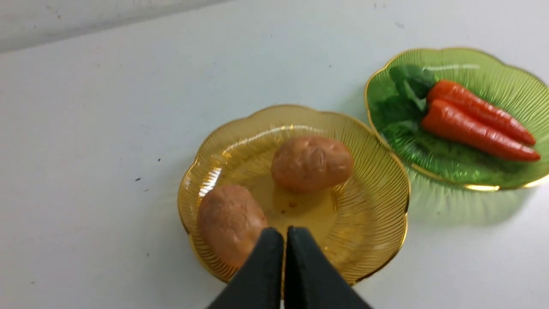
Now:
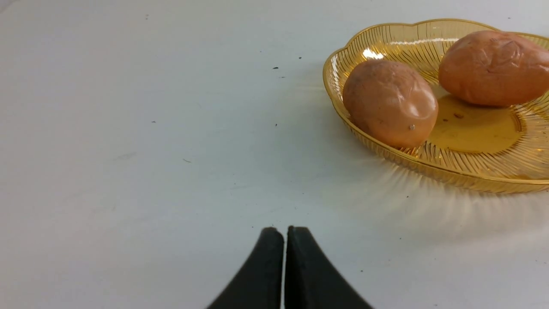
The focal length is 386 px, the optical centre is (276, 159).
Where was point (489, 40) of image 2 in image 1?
[300, 151]
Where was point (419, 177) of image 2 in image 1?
hidden
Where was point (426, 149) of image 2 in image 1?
hidden
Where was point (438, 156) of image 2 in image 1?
hidden
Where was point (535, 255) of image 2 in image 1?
out of view
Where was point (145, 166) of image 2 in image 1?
out of view
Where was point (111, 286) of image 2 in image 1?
out of view
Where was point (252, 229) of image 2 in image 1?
out of view
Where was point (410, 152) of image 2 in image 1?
hidden
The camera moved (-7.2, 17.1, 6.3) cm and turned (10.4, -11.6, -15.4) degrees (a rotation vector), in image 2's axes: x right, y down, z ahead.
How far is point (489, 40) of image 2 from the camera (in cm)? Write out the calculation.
In image 1: (300, 151)
Lens distortion: small
With the camera's turn undone = (300, 151) rotated by (-10.4, 11.6, 15.4) degrees = (372, 240)
Shift in y = 240 - 40 = 200 px
Pixels from centre = 240 - 159 = 81 px
Depth = (focal length × move down - pixels from centre × move ahead) / shift = (386 × 17.1 - 81 × 6.3) / 200 = (6600.6 - 510.3) / 200 = 6090.3 / 200 = 30.5 cm
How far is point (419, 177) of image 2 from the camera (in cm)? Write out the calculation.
In image 1: hidden, so can't triangulate
Depth by eye ≈ 30.2 cm
